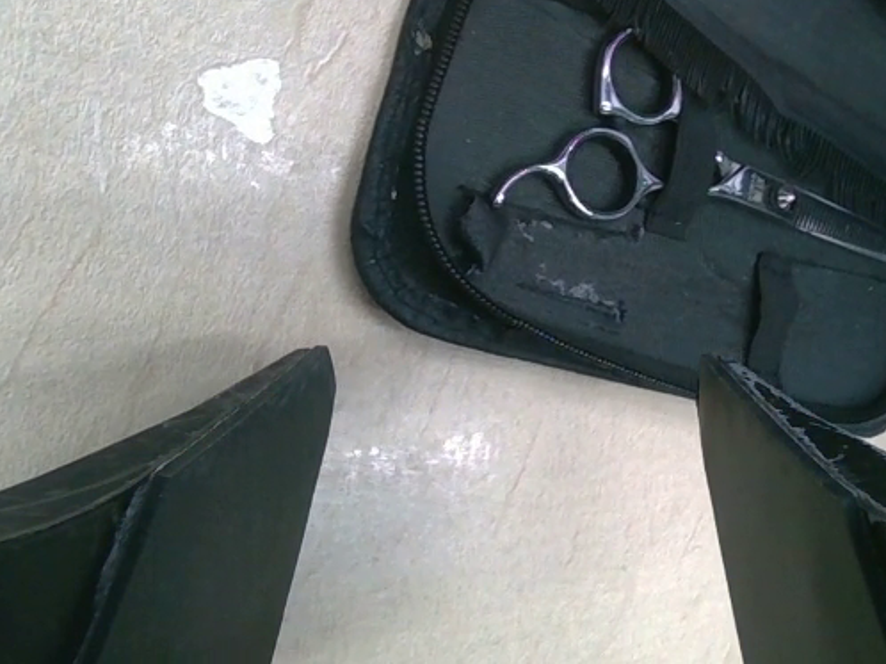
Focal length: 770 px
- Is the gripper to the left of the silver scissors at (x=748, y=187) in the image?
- yes
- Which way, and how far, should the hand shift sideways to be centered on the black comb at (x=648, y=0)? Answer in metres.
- 0.033 metres right
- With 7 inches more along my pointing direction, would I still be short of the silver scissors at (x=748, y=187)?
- no
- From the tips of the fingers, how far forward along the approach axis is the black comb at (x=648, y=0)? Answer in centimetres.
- approx. 10.0 centimetres
